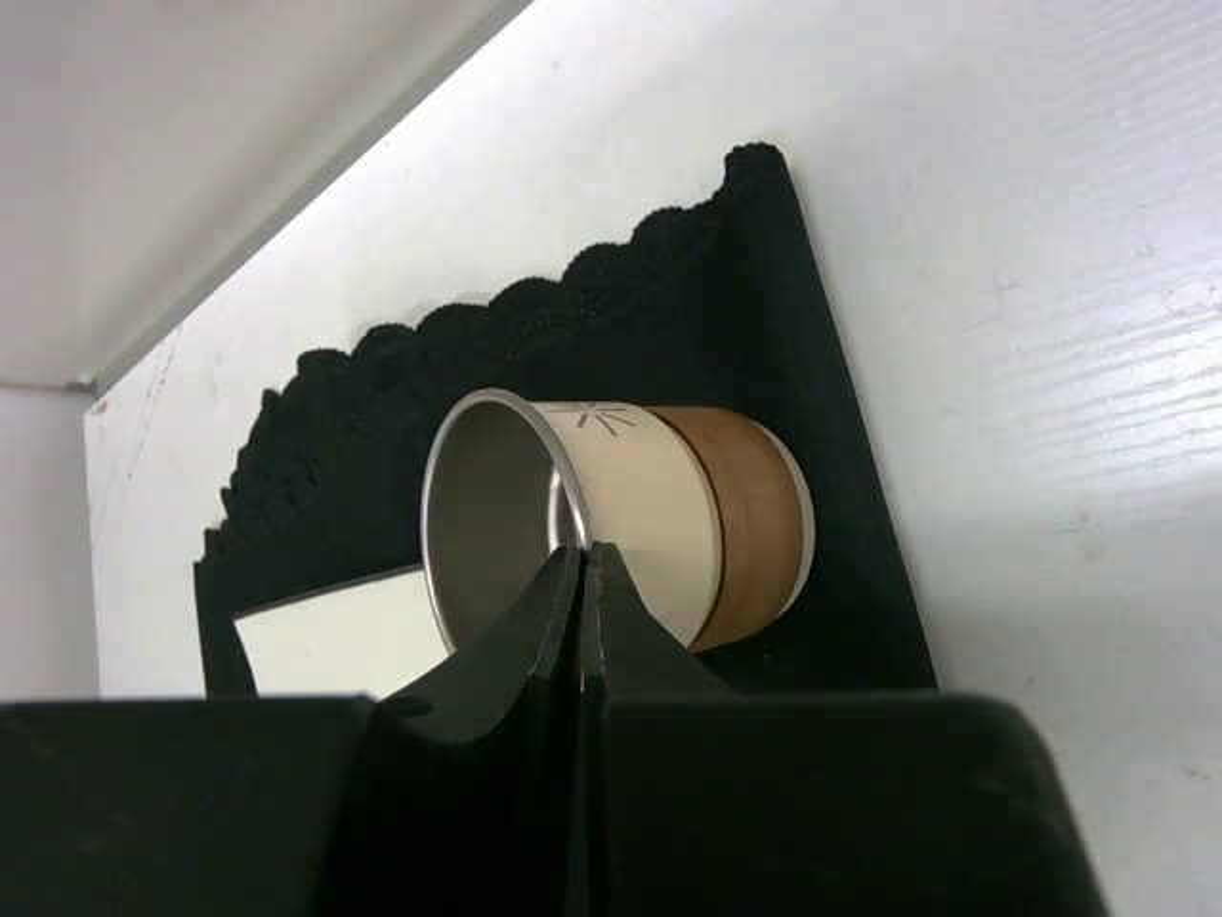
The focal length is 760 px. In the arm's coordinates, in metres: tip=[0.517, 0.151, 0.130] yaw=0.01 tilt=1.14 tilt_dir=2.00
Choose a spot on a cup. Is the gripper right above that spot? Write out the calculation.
Cup: at (650, 505)
Spot straight below the gripper: (650, 559)
Offset right in the image ~ 0.003 m
Offset up in the image ~ 0.011 m
Image right, in the arm's axes = (cos(yaw), sin(yaw)) = (cos(0.01), sin(0.01)) = (1.000, 0.010)
Image up, in the arm's axes = (-sin(yaw), cos(yaw)) = (-0.010, 1.000)
Move = offset right * image right + offset up * image up = 0.003 * (1.000, 0.010) + 0.011 * (-0.010, 1.000) = (0.003, 0.011) m
New position = tip + move = (0.517, 0.151) + (0.003, 0.011) = (0.520, 0.162) m
Length of the move = sqrt(0.003**2 + 0.011**2) = 0.011 m
Lined up (within 0.02 m)? 0.011 < 0.02, so yes
